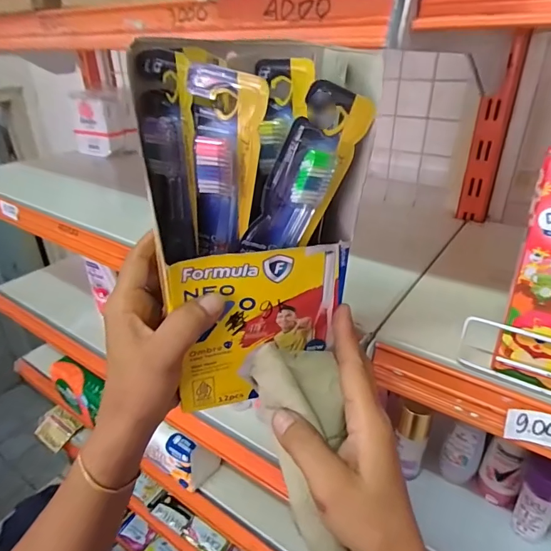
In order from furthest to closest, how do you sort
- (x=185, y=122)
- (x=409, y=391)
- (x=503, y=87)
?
(x=503, y=87)
(x=409, y=391)
(x=185, y=122)

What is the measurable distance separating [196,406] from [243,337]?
0.063 m

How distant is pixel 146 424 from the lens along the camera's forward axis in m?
0.265

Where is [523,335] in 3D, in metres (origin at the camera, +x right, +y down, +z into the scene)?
(0.172, 0.042, 0.285)

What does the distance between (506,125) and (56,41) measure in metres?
0.540

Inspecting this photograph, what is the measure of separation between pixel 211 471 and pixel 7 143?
163.9 centimetres

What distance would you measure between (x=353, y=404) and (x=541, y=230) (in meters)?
0.159

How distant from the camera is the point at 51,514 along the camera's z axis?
28.3cm

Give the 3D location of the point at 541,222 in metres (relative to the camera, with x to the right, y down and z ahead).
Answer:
(0.164, -0.033, 0.252)

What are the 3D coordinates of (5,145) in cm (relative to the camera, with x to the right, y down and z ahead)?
(-113.5, -54.7, 172.4)

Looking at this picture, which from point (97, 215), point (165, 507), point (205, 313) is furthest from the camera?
point (97, 215)

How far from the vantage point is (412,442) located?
475 mm

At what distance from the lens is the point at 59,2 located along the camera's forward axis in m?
0.426

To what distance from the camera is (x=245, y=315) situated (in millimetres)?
267

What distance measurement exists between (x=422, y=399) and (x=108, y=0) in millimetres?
450

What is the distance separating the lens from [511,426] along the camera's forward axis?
0.939ft

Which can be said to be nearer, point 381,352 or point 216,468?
point 381,352

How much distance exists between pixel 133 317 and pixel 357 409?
0.495ft

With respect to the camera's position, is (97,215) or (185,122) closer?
(185,122)

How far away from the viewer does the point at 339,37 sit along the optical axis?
0.248 meters

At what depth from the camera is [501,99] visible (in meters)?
0.517

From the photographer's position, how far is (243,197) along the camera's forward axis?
0.233 meters

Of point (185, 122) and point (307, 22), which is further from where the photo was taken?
point (307, 22)
